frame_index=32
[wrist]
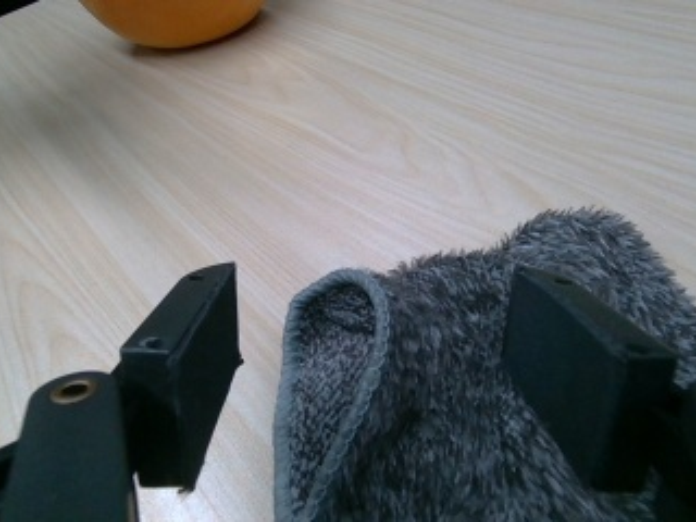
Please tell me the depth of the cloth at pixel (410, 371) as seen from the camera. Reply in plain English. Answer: The cloth at pixel (410, 371) has a depth from the camera of 4.8 inches.
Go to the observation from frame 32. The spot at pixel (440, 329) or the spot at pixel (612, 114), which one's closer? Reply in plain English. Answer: Checking the spot at pixel (612, 114) against the spot at pixel (440, 329), the one with less depth is the spot at pixel (440, 329).
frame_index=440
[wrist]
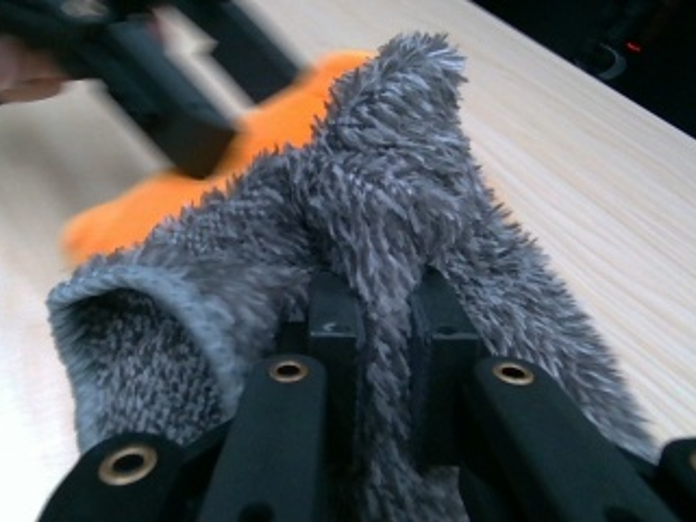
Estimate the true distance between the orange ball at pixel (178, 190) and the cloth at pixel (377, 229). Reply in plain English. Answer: The segment joining the orange ball at pixel (178, 190) and the cloth at pixel (377, 229) has a length of 2.9 inches.
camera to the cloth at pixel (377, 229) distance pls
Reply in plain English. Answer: The cloth at pixel (377, 229) has a depth from the camera of 3.5 inches.
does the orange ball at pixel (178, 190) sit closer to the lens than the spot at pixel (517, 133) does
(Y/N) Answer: Y
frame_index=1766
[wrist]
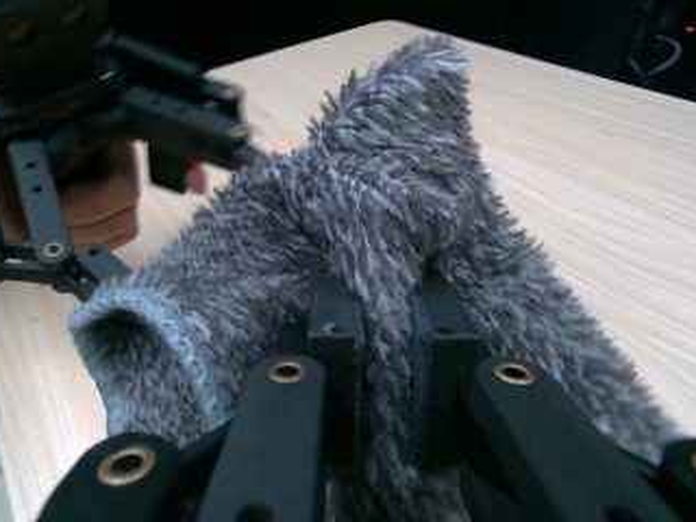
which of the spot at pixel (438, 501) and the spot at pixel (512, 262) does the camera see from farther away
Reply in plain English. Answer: Measured from the camera, the farther of the spot at pixel (438, 501) and the spot at pixel (512, 262) is the spot at pixel (512, 262).
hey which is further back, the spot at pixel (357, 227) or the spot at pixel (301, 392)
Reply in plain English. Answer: Of the spot at pixel (357, 227) and the spot at pixel (301, 392), the one farther from the camera is the spot at pixel (357, 227).
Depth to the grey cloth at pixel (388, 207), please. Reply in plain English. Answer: From where the picture was taken, the grey cloth at pixel (388, 207) is about 3.4 inches away.
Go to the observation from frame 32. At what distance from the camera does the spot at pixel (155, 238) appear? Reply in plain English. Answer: Relative to the camera, the spot at pixel (155, 238) sits at a depth of 8.5 inches.
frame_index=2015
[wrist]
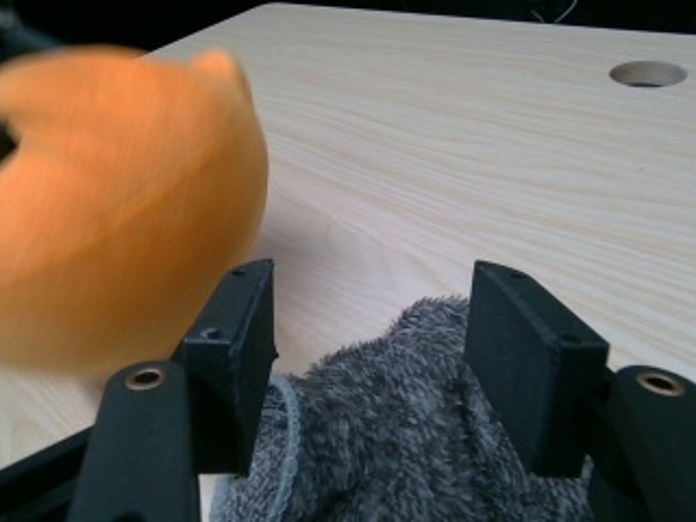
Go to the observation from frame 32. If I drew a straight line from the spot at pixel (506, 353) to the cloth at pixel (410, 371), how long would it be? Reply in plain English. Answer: The distance separating the spot at pixel (506, 353) and the cloth at pixel (410, 371) is roughly 1.0 inches.
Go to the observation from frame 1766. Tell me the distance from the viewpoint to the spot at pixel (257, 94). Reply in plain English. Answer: Measured from the camera, the spot at pixel (257, 94) is 20.6 inches away.
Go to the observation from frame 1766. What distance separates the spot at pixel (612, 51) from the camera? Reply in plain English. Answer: The estimated depth of the spot at pixel (612, 51) from the camera is 56.9 inches.
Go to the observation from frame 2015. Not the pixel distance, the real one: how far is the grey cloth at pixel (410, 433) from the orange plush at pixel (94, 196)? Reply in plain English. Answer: The grey cloth at pixel (410, 433) and the orange plush at pixel (94, 196) sit about 4.7 inches from each other.
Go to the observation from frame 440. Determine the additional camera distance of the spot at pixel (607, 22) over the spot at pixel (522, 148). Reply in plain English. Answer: Taking the spot at pixel (522, 148) as the reference, the spot at pixel (607, 22) is farther away by 44.3 inches.
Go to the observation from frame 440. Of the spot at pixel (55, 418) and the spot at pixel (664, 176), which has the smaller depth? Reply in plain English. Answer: Comparing how far the spot at pixel (55, 418) and the spot at pixel (664, 176) are from the camera, the nearer is the spot at pixel (55, 418).
